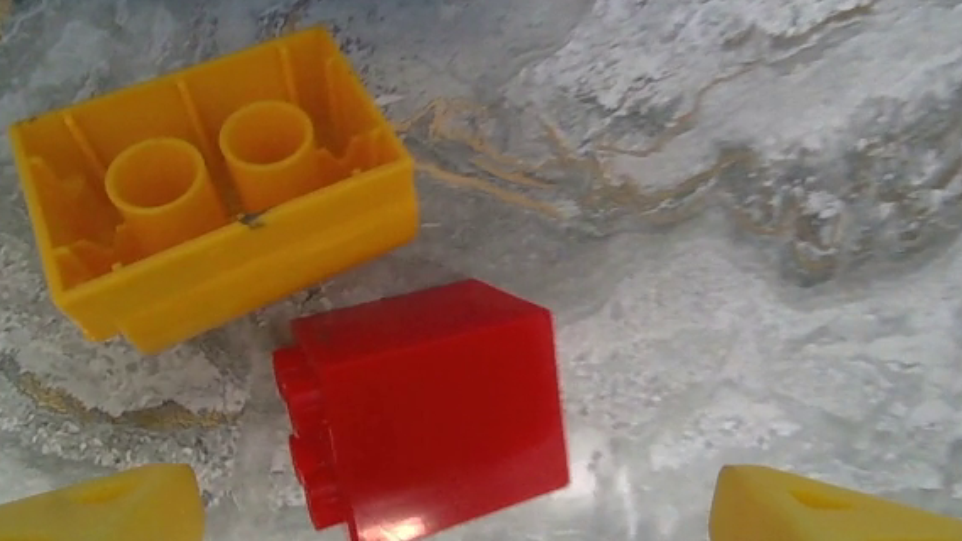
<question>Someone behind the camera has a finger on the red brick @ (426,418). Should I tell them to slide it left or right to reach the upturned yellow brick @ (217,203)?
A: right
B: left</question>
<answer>B: left</answer>
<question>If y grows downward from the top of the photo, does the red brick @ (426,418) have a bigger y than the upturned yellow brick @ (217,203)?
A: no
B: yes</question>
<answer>B: yes</answer>
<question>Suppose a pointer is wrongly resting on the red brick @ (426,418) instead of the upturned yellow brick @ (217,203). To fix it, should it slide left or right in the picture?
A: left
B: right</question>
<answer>A: left</answer>
